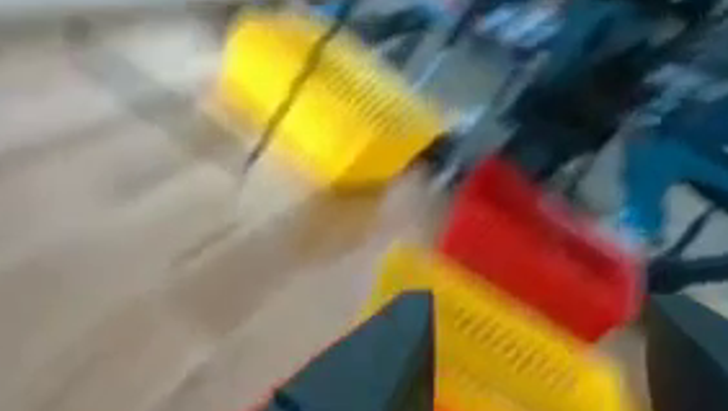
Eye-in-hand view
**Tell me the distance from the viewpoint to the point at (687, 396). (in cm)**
8.7 cm

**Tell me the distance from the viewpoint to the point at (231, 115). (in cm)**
62.3 cm

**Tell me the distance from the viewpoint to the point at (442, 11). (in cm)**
202.5 cm

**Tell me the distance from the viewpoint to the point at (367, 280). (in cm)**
53.0 cm

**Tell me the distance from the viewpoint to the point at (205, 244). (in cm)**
47.0 cm

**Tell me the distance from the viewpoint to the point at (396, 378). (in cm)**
7.9 cm

